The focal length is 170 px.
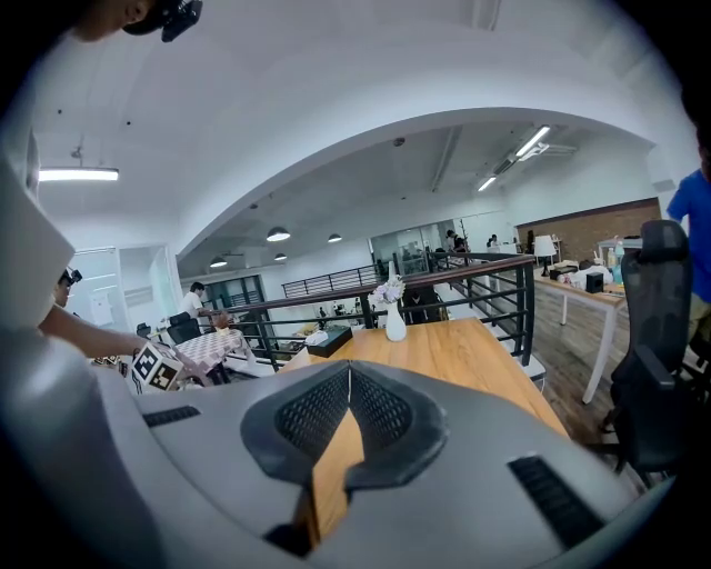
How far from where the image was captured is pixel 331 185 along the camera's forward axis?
165.92 inches

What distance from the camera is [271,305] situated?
5.456 ft

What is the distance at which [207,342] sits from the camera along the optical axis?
133.3 cm

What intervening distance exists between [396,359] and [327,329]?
43.8 cm

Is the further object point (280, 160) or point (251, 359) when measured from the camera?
point (251, 359)

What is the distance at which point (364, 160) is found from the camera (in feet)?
11.16

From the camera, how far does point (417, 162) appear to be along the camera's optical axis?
12.158 ft

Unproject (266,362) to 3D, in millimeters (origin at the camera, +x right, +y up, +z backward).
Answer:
(-1090, -1042, -1872)

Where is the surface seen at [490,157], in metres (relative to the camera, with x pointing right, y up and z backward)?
(3.765, 3.366, -3.171)

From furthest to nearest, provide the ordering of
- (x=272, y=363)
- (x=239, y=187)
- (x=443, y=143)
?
(x=443, y=143) > (x=272, y=363) > (x=239, y=187)

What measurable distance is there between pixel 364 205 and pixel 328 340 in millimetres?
5817

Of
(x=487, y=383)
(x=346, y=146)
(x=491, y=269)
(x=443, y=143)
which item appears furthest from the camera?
(x=443, y=143)

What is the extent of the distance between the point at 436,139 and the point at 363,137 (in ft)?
10.35

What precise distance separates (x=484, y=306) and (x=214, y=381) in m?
3.33

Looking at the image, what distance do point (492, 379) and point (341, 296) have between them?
111.6 centimetres

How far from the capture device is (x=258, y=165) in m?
1.38

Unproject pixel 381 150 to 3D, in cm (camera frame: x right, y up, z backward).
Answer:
(64.5, 285.3, -311.7)

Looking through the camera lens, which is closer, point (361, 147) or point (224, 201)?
point (361, 147)

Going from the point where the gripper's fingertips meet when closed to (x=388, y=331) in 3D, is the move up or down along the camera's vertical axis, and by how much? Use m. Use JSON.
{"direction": "down", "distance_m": 0.209}

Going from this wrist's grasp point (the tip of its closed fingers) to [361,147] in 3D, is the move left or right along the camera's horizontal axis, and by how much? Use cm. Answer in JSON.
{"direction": "right", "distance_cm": 8.7}

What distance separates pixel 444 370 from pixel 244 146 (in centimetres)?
261.0

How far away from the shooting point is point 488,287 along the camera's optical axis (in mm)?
1765

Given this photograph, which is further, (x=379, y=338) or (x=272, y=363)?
(x=272, y=363)

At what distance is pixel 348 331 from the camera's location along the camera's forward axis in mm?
958

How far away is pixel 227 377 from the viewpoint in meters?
1.57

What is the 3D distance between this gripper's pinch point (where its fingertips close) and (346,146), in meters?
1.55

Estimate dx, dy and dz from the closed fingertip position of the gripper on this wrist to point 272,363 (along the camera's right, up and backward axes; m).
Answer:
(-0.943, -0.944, -1.676)
